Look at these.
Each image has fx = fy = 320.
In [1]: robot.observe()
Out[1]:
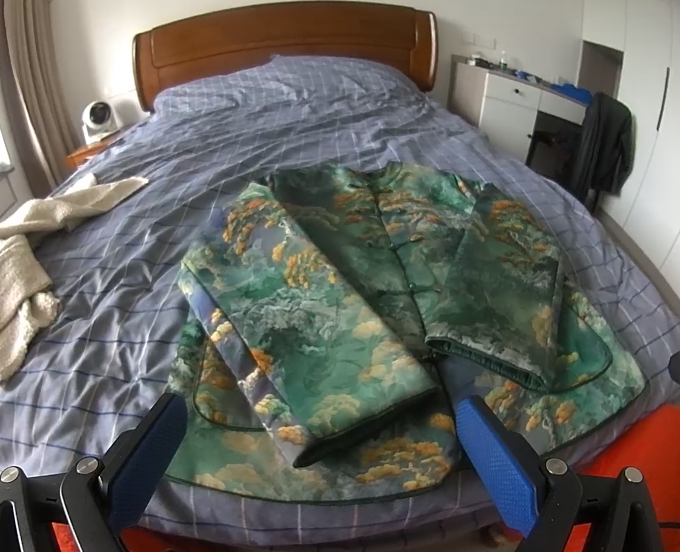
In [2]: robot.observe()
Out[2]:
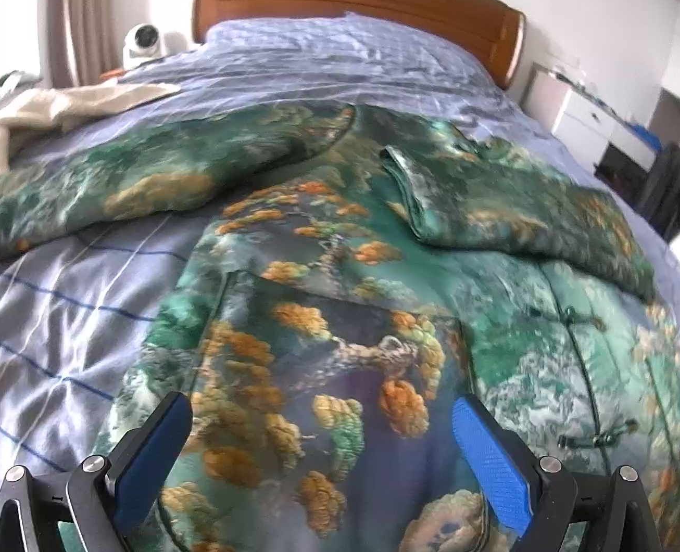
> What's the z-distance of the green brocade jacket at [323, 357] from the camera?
~146 millimeters
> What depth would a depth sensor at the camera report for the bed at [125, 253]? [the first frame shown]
~448 millimeters
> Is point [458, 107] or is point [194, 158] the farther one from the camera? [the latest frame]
Point [458, 107]
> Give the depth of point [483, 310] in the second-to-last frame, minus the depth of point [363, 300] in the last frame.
152 millimeters
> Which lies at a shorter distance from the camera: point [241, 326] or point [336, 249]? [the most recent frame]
Point [241, 326]
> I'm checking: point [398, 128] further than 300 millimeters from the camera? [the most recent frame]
Yes
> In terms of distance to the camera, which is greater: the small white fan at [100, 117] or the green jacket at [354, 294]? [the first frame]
The small white fan
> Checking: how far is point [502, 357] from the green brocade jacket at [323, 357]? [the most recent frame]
~102 millimeters
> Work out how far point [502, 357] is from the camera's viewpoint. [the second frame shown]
~163 millimeters
